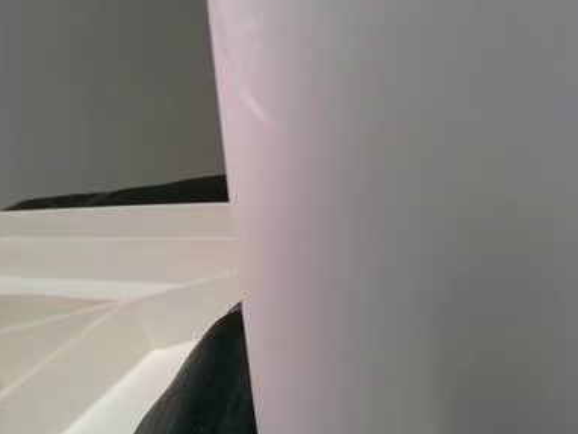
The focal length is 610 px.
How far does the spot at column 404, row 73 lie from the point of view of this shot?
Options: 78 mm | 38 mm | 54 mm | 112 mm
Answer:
54 mm
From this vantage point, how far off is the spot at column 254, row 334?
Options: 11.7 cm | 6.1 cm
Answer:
6.1 cm
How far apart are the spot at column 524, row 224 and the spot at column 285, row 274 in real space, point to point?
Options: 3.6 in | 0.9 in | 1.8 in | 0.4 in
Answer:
0.9 in
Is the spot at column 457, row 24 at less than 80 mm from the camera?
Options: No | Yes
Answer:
Yes
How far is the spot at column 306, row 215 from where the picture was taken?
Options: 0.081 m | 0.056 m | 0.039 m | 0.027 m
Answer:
0.056 m
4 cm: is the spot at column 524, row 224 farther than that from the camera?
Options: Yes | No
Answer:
Yes
